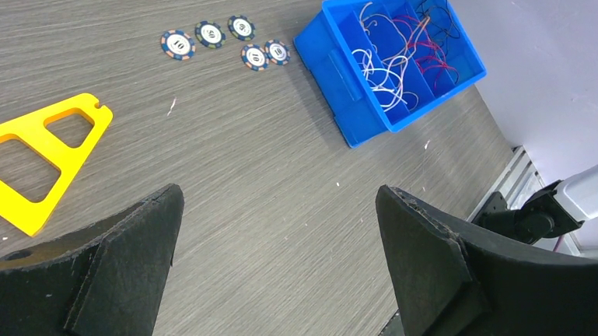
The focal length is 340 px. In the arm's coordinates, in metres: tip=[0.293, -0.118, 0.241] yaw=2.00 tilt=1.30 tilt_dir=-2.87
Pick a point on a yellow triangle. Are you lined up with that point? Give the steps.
Yellow triangle: pixel (26, 213)
Spot straight below the gripper: (171, 243)
Offset right in the image ≈ -0.122 m
Offset up in the image ≈ 0.014 m
Image right, in the arm's axes = (cos(yaw), sin(yaw)) = (cos(2.00), sin(2.00)) = (-0.416, 0.909)
Image up, in the arm's axes = (-sin(yaw), cos(yaw)) = (-0.909, -0.416)
Move = offset right × image right + offset up × image up = -0.122 × (-0.416, 0.909) + 0.014 × (-0.909, -0.416) = (0.038, -0.117) m
New position = tip + move = (0.293, -0.118) + (0.038, -0.117) = (0.331, -0.235) m
Length of the move = √(0.038² + (-0.117)²) = 0.123 m
Lined up (within 0.02 m)? 0.123 ≥ 0.02, so no
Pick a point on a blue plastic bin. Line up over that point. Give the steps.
Blue plastic bin: pixel (333, 36)
Spot straight below the gripper: (171, 243)
Offset right in the image ≈ 0.160 m
Offset up in the image ≈ 0.273 m
Image right, in the arm's axes = (cos(yaw), sin(yaw)) = (cos(2.00), sin(2.00)) = (-0.416, 0.909)
Image up, in the arm's axes = (-sin(yaw), cos(yaw)) = (-0.909, -0.416)
Move = offset right × image right + offset up × image up = 0.160 × (-0.416, 0.909) + 0.273 × (-0.909, -0.416) = (-0.315, 0.032) m
New position = tip + move = (0.293, -0.118) + (-0.315, 0.032) = (-0.022, -0.086) m
Length of the move = √((-0.315)² + 0.032²) = 0.317 m
Lined up before the move (within 0.02 m)? 0.317 ≥ 0.02, so no
